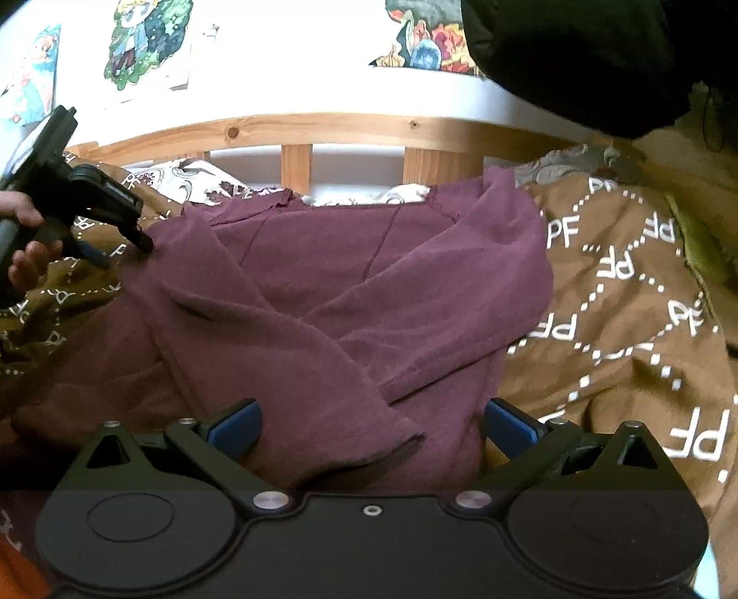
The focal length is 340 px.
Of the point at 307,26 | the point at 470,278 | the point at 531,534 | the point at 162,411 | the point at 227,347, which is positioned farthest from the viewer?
the point at 307,26

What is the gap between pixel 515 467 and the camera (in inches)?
2.62

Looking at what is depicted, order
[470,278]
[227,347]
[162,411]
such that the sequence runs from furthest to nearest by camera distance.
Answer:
[470,278]
[227,347]
[162,411]

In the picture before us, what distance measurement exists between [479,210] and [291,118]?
344 mm

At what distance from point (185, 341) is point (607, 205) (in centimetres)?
35.4

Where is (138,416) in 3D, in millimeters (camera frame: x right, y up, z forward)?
(-141, -59, 166)

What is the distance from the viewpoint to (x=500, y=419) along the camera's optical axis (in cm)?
11.5

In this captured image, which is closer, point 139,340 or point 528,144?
point 139,340

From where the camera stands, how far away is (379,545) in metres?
0.045

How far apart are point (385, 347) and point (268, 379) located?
0.077 m

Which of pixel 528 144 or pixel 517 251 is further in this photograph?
pixel 528 144

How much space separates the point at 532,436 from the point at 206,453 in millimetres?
90

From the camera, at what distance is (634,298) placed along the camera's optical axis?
18.4 centimetres

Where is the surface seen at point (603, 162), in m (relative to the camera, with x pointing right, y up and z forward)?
(0.269, 0.182, 0.309)

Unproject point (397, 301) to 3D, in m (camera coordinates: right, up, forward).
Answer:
(0.017, 0.012, 0.251)

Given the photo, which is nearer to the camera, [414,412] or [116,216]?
[414,412]

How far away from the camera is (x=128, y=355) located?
0.711 feet

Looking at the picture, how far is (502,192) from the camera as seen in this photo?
28.0cm

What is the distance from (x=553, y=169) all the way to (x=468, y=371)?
11.71 inches

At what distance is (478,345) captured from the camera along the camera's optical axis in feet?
0.661

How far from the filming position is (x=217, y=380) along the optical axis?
183 millimetres

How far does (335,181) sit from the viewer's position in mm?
522

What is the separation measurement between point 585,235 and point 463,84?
0.385 m
